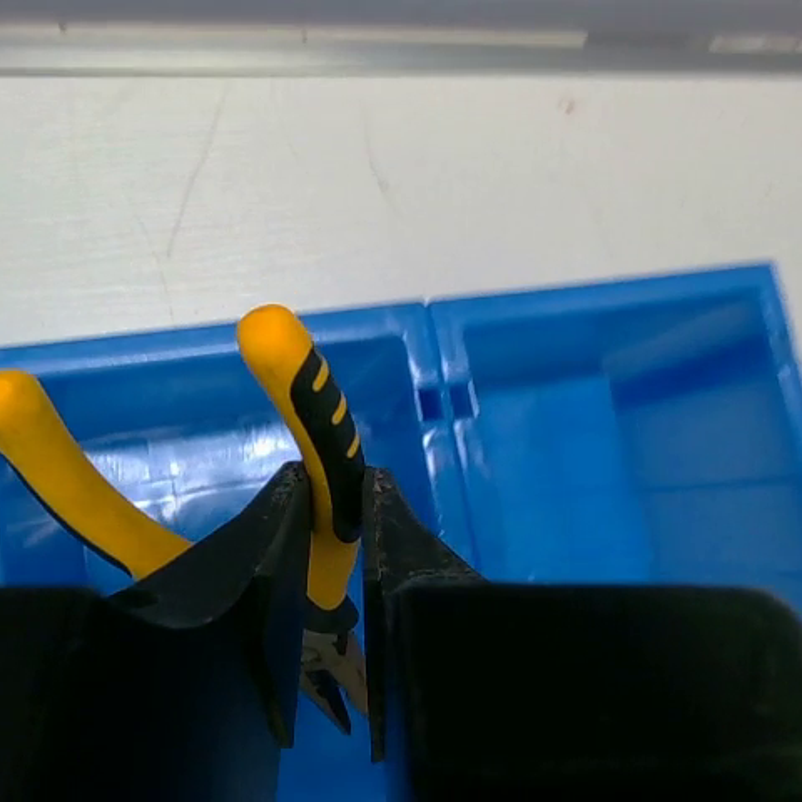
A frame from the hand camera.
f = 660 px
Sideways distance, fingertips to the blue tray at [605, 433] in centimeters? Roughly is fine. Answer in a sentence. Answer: Seen from the wrist camera, the blue tray at [605, 433] is offset from the fingertips by 14 centimetres to the right.
